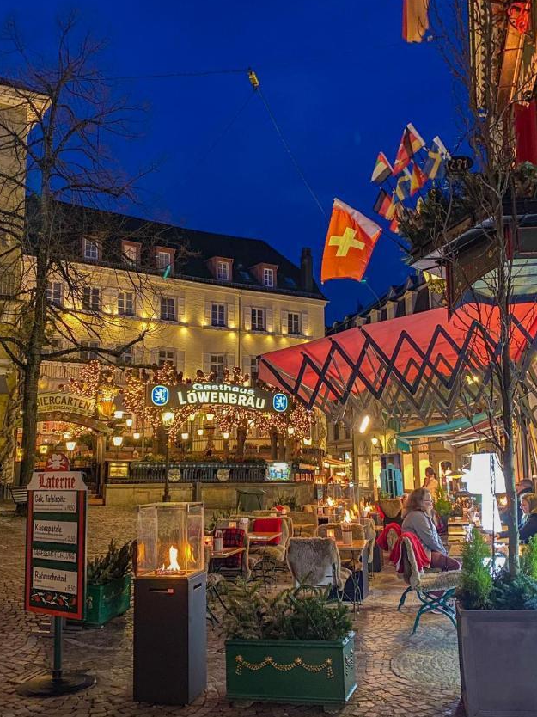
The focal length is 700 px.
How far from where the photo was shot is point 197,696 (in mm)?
5442

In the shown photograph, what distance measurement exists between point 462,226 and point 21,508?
708 inches

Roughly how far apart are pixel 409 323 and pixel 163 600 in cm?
668

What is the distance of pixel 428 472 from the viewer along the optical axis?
1938 centimetres

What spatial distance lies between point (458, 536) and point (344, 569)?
206 inches

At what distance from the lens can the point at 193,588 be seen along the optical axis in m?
5.43

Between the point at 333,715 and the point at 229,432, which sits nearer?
the point at 333,715

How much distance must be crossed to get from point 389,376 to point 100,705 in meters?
8.21

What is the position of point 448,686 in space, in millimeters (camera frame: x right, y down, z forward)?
(1444, 2622, 5603)

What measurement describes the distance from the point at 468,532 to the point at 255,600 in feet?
27.4

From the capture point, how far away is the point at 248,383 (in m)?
30.7

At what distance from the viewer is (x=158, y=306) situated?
43498 millimetres

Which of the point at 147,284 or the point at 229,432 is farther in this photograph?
the point at 229,432

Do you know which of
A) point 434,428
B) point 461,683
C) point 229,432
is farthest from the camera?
point 229,432

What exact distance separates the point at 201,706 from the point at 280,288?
44.6 m

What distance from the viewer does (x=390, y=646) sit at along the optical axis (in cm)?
700

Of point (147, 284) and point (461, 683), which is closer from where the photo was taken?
point (461, 683)

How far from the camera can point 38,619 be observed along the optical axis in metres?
8.34

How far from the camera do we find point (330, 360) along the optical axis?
12.7m

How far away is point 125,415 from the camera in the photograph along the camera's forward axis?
92.9 feet

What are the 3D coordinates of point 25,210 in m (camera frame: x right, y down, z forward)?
(-8.50, -5.18, 24.27)

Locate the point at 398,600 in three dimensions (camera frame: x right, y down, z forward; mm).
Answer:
(1759, 3279, 9481)

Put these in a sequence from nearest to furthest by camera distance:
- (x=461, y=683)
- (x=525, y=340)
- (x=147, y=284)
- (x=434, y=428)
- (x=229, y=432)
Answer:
(x=461, y=683) < (x=525, y=340) < (x=434, y=428) < (x=147, y=284) < (x=229, y=432)
